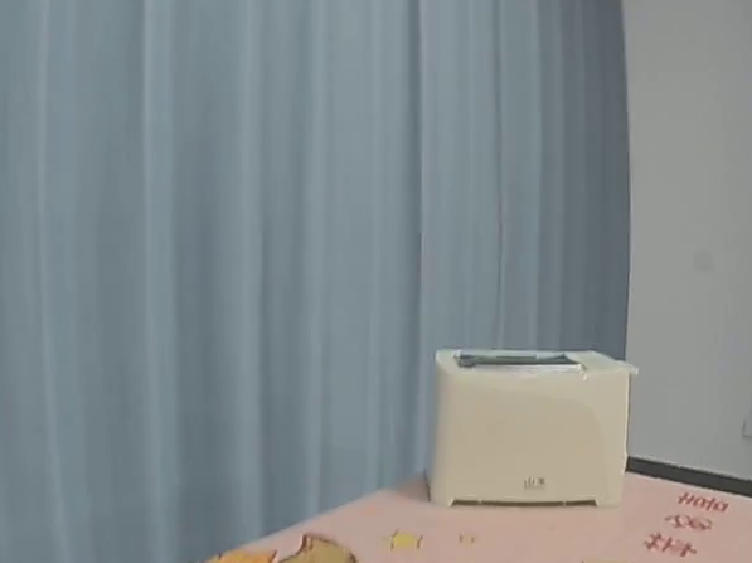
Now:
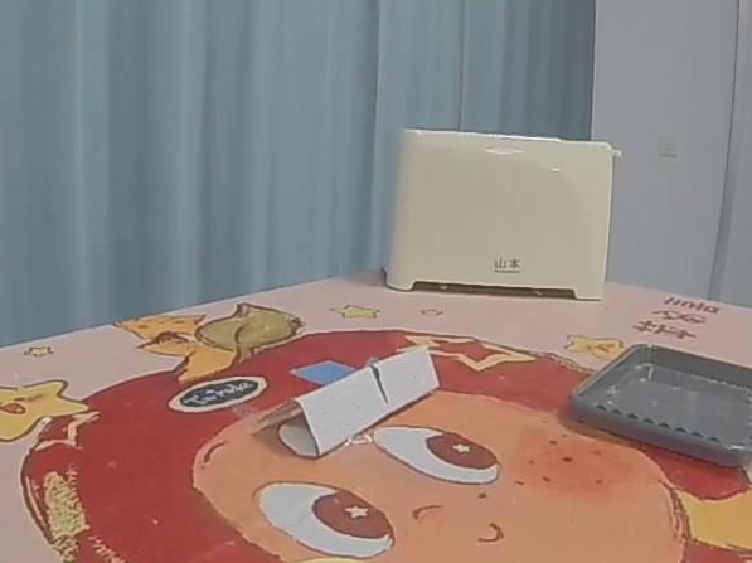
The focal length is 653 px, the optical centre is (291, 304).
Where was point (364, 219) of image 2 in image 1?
[412, 387]
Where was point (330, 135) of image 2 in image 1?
[377, 298]
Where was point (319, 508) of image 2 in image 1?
out of view
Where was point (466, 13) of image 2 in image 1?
[502, 159]
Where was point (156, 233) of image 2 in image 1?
[220, 409]
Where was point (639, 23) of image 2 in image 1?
[670, 140]
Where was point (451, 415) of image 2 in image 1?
out of view
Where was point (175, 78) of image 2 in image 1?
[234, 267]
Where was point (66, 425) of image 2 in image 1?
out of view
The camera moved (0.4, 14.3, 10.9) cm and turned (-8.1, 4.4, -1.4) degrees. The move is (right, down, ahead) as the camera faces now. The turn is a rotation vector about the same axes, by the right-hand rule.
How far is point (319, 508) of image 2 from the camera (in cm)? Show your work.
In image 1: out of view, so can't triangulate
Estimated depth ≈ 26.0 cm
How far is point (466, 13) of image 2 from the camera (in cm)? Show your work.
In image 1: (502, 159)
Lens distortion: too large to triangulate
Estimated depth ≈ 169.5 cm
